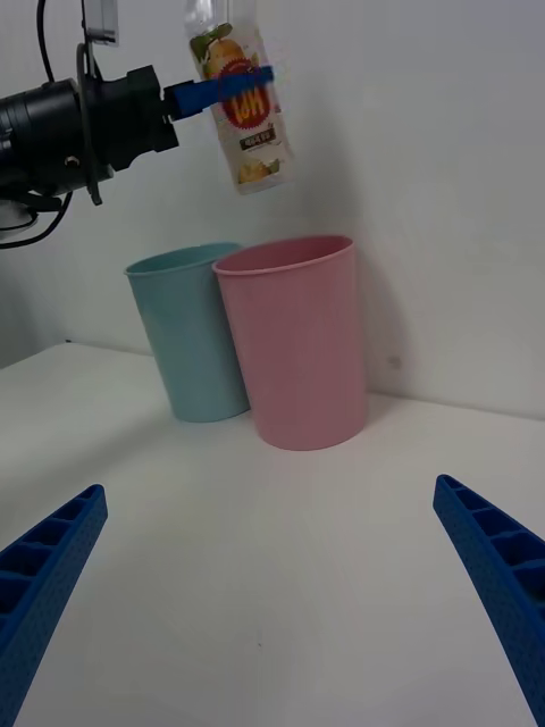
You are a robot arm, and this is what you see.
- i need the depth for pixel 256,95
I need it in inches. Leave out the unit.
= 14.6
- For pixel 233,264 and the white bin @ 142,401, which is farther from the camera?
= no white bin in view
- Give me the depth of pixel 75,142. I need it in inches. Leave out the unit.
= 12.8
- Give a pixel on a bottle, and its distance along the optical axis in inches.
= 244,103, 14.6 inches
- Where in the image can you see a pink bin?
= 302,340
